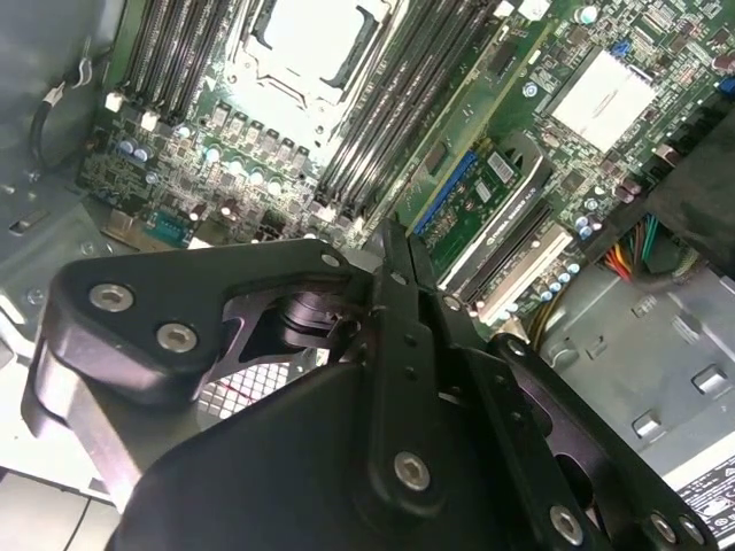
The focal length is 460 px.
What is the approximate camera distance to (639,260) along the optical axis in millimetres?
269

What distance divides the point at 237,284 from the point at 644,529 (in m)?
0.09

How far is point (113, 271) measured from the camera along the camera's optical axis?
0.260 feet

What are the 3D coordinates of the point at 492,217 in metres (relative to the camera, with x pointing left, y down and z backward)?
(-0.063, -0.027, -0.226)

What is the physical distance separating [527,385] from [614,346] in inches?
7.69

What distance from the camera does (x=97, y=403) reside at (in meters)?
0.07

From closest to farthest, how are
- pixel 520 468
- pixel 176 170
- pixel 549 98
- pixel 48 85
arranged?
pixel 520 468 < pixel 48 85 < pixel 549 98 < pixel 176 170

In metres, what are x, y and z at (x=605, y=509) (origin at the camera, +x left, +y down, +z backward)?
(-0.048, 0.048, -0.091)

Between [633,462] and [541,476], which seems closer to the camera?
[541,476]

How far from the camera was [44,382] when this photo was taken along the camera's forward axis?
7.6 centimetres

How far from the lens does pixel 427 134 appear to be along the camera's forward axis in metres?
0.27

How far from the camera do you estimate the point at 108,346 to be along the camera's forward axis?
0.07 m

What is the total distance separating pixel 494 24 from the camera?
0.784ft

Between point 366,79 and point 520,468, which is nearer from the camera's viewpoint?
point 520,468

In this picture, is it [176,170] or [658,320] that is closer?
[658,320]

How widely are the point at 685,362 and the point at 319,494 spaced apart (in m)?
0.24

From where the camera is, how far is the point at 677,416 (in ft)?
0.73

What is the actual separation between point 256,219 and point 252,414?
247mm

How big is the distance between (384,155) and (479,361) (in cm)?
20.0

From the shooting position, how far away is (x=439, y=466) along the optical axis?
0.07 metres

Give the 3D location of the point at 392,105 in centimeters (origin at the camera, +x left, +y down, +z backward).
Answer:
(-1.5, -9.7, -26.3)

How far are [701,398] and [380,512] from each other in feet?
0.74

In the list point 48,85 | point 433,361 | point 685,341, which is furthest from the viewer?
point 685,341
